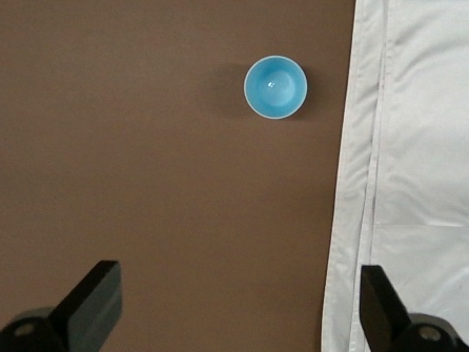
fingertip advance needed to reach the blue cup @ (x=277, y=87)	41.7 centimeters.
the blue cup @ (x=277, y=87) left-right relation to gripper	Right.
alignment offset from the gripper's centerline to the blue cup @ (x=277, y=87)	Right 2.3 centimeters and up 8.5 centimeters.
